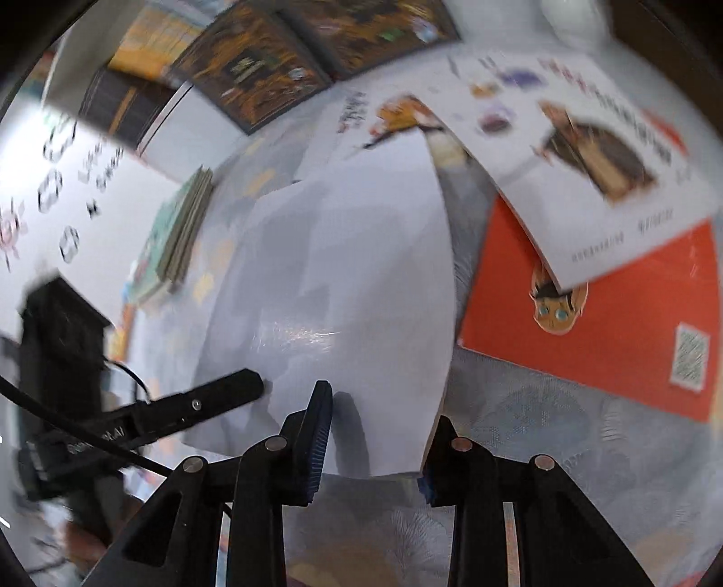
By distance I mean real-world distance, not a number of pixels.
The straight-line distance between the spot at pixel (410,391) and the spot at pixel (192,192) is 46.4 cm.
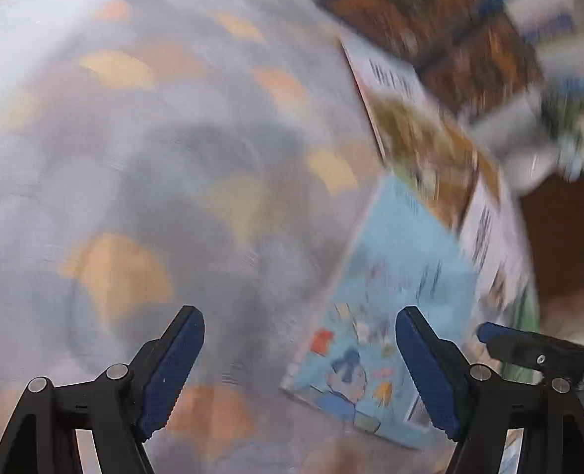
The straight-line distance between the spot at pixel (252,365) and the spot at pixel (107,281) is 9.2 cm.
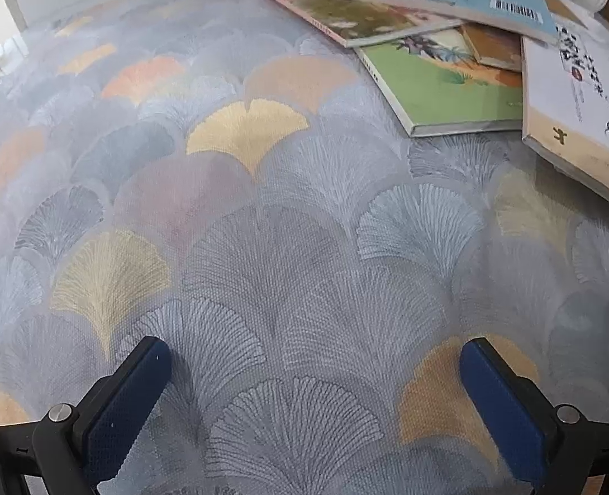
The straight-line distance between the spot at pixel (236,41) and the spot at pixel (41,394) is 22.4 cm.
